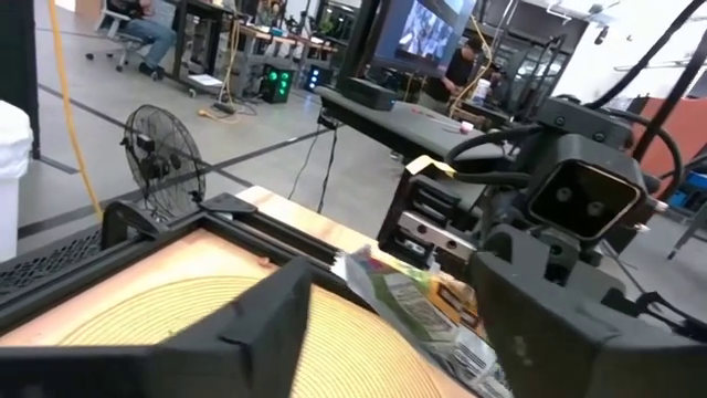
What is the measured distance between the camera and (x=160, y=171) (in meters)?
1.639

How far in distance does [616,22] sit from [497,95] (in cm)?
247.9

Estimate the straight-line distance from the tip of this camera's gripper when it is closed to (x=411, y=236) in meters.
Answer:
0.121

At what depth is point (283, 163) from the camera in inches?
120.19

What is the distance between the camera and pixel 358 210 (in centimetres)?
270.1

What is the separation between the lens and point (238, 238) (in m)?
0.469

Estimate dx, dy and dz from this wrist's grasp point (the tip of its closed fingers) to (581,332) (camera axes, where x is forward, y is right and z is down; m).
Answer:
(-0.048, 0.029, 0.003)

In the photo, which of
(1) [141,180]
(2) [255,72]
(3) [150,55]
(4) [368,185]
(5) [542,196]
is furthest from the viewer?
(2) [255,72]

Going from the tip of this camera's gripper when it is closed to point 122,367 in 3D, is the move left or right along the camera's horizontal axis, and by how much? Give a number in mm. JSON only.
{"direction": "left", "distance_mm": 34}

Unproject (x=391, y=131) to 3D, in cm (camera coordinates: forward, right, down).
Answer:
(86.6, 8.5, -17.3)

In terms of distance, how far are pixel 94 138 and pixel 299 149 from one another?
165.1 cm

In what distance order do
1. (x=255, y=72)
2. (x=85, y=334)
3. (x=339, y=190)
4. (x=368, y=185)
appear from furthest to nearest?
(x=255, y=72)
(x=368, y=185)
(x=339, y=190)
(x=85, y=334)

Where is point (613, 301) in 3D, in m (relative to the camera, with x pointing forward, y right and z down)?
(0.182, 0.132, 0.051)

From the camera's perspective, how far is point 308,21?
4892 mm

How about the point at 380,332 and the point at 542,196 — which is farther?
the point at 380,332

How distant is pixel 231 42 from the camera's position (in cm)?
406.2

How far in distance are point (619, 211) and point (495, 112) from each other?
2.943 m

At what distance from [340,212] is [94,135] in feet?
5.763

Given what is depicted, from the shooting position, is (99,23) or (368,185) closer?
(368,185)

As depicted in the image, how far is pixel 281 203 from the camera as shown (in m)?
0.606

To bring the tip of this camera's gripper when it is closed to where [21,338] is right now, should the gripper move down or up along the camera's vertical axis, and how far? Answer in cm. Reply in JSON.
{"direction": "down", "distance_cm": 8.7}

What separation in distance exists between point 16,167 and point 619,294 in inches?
57.29

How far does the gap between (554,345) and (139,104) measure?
379.0 centimetres

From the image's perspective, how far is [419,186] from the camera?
0.728 feet

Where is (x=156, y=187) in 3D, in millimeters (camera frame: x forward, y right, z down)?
(1681, -946, -72)

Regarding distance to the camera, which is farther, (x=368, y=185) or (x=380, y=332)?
(x=368, y=185)

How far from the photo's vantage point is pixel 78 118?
2555 millimetres
